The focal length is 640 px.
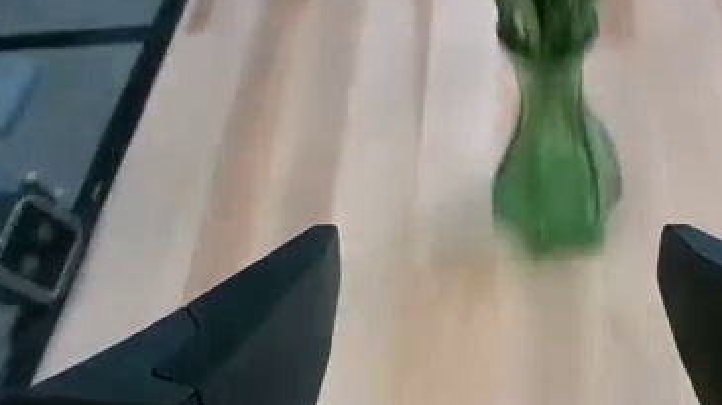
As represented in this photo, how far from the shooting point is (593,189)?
27.7 cm

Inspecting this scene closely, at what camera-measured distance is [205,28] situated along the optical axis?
1.550 feet

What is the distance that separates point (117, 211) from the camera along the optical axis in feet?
1.326

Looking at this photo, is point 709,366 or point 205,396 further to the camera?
point 709,366

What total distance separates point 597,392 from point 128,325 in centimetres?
24.0

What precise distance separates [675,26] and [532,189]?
170 mm

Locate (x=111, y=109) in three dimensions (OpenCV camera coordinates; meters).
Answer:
(-0.165, -0.064, 0.452)

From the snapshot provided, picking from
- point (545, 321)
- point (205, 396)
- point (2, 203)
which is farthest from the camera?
point (2, 203)

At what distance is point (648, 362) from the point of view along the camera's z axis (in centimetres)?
27.2

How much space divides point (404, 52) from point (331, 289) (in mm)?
329

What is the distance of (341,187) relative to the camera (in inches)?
14.45

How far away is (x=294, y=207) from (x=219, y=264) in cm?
5.0

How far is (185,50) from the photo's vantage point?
465 millimetres

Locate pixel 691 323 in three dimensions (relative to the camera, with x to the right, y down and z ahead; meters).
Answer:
(0.051, 0.019, 0.094)

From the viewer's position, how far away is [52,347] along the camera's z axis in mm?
366

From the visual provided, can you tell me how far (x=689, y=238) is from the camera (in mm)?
95

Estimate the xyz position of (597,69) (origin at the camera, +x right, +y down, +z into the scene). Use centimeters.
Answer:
(13.9, -7.8, 35.8)

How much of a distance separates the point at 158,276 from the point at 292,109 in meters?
0.124

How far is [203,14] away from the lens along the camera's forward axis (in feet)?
1.580

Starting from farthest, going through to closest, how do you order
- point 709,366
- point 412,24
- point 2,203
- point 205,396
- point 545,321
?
point 412,24 → point 2,203 → point 545,321 → point 709,366 → point 205,396

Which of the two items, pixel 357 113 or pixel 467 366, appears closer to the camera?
pixel 467 366

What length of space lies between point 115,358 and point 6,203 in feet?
1.059

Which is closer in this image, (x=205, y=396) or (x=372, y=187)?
(x=205, y=396)
